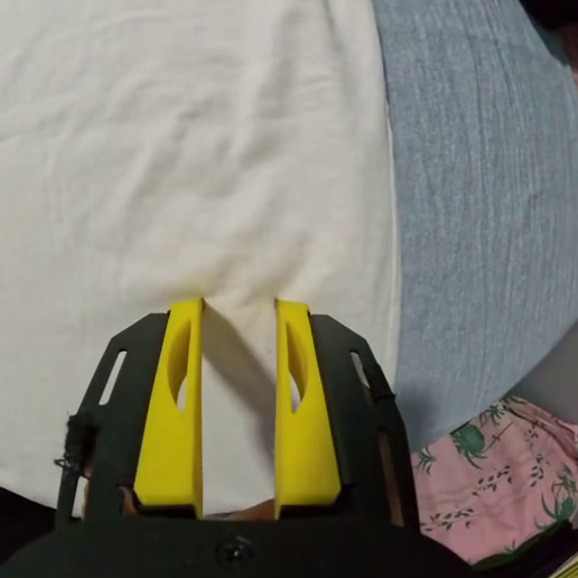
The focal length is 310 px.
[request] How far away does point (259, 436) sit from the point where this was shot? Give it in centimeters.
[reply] 20.0 centimeters
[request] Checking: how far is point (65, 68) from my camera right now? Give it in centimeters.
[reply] 12.3 centimeters
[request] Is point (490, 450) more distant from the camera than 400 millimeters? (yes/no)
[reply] yes
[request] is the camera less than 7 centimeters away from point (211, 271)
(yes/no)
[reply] no
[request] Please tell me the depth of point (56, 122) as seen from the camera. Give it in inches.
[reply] 5.1 inches
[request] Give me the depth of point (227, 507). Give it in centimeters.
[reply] 21.2 centimeters
